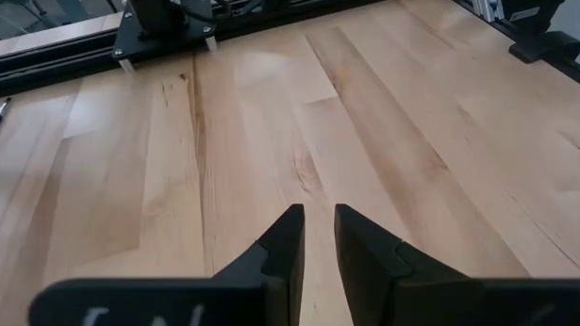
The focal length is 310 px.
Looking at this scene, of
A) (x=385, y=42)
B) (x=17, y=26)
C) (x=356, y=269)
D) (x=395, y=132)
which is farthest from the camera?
(x=17, y=26)

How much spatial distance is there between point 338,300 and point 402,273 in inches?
5.12

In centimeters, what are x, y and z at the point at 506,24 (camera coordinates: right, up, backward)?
(23.8, 15.3, -33.0)

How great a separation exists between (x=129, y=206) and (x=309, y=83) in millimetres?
199

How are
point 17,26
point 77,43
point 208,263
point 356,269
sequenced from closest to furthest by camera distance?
point 356,269, point 208,263, point 77,43, point 17,26

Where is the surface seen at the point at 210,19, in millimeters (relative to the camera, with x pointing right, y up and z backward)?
(-96, 175, -372)

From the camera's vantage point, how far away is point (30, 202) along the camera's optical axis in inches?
10.18

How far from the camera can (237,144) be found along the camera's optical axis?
26.8cm

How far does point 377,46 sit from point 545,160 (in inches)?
7.72

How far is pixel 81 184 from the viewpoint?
26.3cm

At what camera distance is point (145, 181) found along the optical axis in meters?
0.256

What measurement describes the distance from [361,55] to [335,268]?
237mm

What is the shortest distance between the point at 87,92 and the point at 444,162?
38.5cm

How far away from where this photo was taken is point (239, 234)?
21.3 cm

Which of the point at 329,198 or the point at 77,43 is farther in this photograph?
the point at 77,43

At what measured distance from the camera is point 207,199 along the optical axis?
23.6 centimetres

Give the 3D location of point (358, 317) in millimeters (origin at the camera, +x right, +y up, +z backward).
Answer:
(18, -42, -81)

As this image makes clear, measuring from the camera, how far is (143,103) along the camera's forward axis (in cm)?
32.7

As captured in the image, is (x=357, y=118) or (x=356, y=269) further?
(x=357, y=118)

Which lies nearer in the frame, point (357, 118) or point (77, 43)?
point (357, 118)

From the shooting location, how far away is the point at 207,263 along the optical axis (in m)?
0.202

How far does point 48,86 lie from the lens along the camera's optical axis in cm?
37.8

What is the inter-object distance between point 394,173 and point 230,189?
0.126 m
